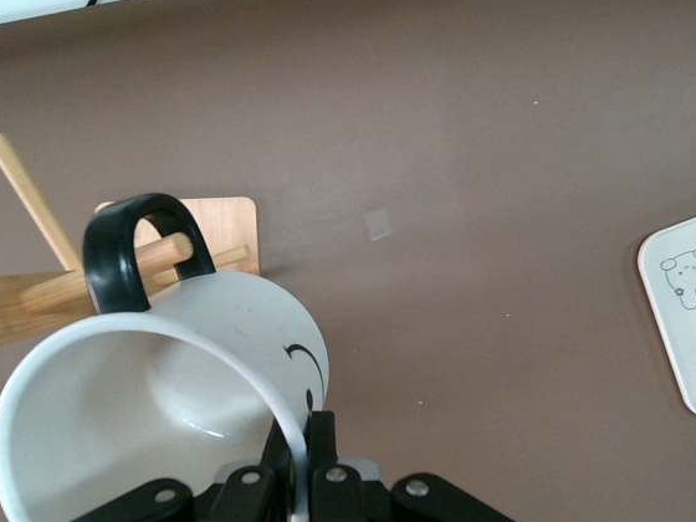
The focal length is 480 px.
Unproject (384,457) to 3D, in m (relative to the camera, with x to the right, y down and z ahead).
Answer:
(0.038, 0.208, 0.508)

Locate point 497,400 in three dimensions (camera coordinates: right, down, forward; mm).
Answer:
(160, 150, 520)

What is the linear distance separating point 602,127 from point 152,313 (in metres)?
0.541

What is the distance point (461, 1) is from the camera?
1.683ft

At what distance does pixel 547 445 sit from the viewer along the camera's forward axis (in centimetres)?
52.5

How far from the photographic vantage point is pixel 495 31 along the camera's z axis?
0.516 m

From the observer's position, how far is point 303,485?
135mm

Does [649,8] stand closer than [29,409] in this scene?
No

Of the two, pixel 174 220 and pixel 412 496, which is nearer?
pixel 412 496

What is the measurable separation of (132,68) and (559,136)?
0.455 meters

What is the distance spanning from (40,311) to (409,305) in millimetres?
372

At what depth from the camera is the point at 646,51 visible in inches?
21.00

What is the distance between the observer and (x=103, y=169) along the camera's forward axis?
0.478 m

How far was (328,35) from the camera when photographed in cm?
49.9

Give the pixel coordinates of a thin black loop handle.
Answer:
(127, 244)

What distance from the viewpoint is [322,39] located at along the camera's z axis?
19.63 inches

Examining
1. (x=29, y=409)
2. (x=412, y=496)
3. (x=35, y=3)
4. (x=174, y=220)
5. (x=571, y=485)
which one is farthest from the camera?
(x=571, y=485)

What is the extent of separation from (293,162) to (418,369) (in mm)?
253
